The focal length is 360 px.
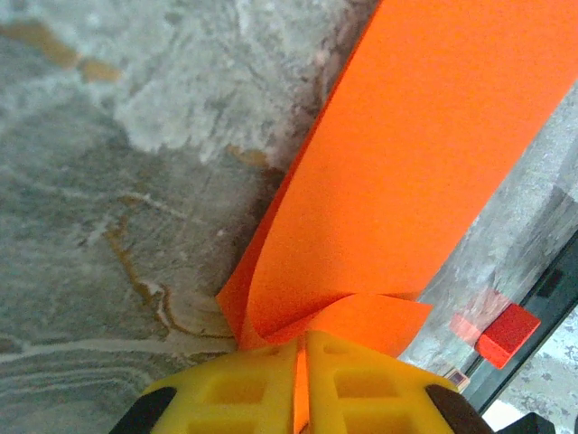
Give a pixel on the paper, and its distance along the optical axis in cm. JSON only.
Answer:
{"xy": [424, 163], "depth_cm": 8.6}

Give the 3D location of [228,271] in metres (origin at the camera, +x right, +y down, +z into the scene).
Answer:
(-0.012, 0.010, 0.063)

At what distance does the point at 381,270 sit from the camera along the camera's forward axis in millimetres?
105

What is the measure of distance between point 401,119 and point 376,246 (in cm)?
3.6

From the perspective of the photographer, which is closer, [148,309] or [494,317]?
[148,309]

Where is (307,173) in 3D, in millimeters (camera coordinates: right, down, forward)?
(2, -8, 62)

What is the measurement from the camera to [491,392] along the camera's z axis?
441 mm

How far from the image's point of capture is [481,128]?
95mm

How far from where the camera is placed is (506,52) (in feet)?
0.268

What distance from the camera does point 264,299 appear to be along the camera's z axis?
7.5cm

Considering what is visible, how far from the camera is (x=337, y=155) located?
0.065 m

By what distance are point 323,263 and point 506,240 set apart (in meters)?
0.156

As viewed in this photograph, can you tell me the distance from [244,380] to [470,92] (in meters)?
0.081

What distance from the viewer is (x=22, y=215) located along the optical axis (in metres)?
0.037

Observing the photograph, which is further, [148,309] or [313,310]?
[313,310]

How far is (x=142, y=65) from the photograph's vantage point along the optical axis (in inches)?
1.46

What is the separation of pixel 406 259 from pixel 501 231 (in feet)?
0.306

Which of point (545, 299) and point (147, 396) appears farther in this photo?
point (545, 299)
